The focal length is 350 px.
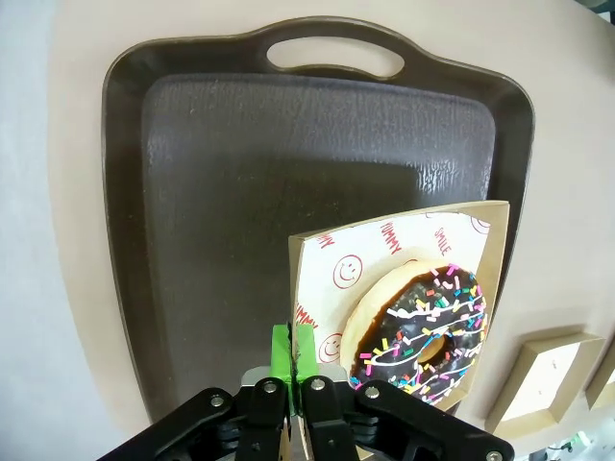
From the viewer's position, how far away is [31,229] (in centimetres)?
22.8

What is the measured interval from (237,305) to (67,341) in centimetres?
17.6

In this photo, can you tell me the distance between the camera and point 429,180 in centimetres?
23.9

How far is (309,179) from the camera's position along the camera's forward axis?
9.17 inches

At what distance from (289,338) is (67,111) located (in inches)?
8.80

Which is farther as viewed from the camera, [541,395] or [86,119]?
[541,395]

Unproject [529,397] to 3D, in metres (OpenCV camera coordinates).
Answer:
(0.285, 0.199, 0.337)

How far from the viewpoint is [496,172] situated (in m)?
0.234

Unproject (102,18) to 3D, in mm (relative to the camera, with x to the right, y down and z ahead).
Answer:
(-141, -155, 183)

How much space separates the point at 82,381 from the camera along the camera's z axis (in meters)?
0.282

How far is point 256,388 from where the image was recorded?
98 mm

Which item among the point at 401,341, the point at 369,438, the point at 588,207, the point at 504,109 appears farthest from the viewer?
the point at 588,207

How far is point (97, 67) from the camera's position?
19.6cm

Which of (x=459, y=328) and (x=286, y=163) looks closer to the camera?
(x=459, y=328)

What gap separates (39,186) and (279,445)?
263mm

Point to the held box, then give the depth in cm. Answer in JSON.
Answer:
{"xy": [404, 240], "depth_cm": 16.0}

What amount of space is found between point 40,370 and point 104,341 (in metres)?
0.111

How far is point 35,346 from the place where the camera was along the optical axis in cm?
26.5
